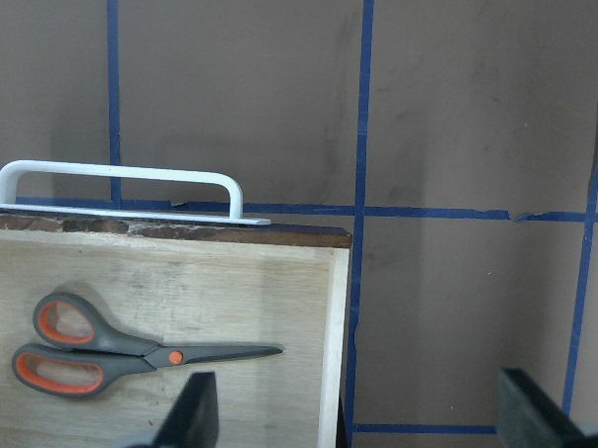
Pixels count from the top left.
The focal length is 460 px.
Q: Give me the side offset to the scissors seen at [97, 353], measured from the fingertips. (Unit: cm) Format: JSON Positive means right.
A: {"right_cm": -18}
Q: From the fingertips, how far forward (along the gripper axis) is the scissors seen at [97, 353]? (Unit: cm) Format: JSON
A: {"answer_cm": 18}
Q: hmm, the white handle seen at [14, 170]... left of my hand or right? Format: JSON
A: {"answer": "left"}
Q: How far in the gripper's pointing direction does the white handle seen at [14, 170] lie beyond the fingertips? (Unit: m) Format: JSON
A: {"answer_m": 0.16}
